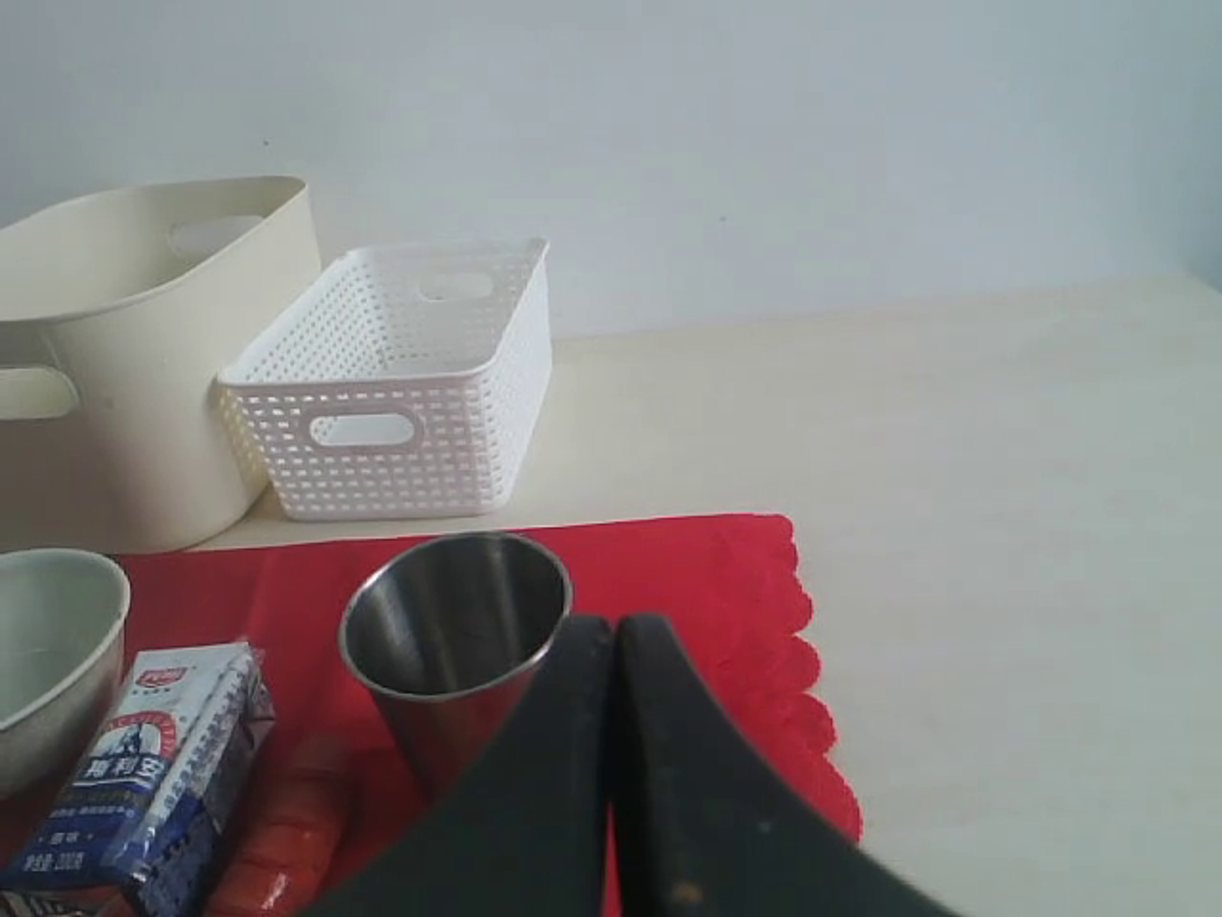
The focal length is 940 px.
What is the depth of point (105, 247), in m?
0.641
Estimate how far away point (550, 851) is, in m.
0.068
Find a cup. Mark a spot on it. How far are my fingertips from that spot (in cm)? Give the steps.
Where the fingertips would meet: pixel (619, 686), depth ~ 12.0 cm
Cup: pixel (457, 640), depth ~ 36.0 cm
Forward = object depth - fingertip depth = 36.0 - 12.0 = 24.0 cm
Right of the fingertips ~ -5.9 cm
Down from the fingertips ~ 5.0 cm
Total distance = sqrt(forward**2 + right**2 + down**2) = sqrt(24.0**2 + (-5.9)**2 + 5.0**2) = 25.2 cm
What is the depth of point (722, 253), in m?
0.674
